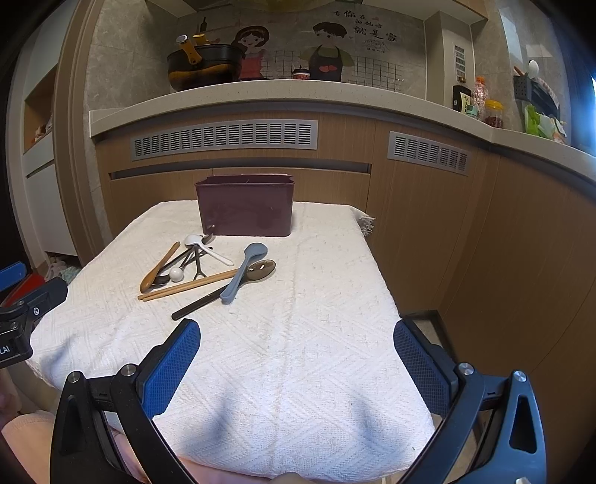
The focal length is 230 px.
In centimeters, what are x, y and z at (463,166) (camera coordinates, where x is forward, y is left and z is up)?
(53.0, -51.1, 26.4)

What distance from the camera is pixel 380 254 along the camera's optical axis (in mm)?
700

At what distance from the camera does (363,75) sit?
842 mm

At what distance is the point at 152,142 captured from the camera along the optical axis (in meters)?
0.542

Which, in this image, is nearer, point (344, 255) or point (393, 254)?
point (344, 255)

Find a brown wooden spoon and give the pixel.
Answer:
(157, 268)

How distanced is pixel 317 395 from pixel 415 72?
4.469ft

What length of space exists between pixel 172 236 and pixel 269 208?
0.711ft

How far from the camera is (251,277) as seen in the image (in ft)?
1.045

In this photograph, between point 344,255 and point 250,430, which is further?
point 344,255

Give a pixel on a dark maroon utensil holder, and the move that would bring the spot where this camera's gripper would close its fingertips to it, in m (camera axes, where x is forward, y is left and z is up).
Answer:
[246,207], offset (0.277, 0.092, 0.119)

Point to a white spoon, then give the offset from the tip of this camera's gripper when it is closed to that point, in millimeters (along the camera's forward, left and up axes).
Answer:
(193, 240), offset (258, 187, 59)

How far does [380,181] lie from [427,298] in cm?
51.6

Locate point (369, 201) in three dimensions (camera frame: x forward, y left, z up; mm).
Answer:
(617, -207, 144)

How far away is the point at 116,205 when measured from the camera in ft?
2.126

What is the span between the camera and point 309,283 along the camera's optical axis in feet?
1.049

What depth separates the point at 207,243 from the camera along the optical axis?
1.344 ft

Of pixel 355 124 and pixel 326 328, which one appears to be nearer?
pixel 326 328

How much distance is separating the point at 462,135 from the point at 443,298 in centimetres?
62.3

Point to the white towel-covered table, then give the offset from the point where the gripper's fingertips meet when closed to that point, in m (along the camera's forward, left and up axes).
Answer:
(316, 334), offset (0.112, -0.021, -0.054)

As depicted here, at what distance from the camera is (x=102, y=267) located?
0.318 m

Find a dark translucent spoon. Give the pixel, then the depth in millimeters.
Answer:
[262, 268], 326 millimeters
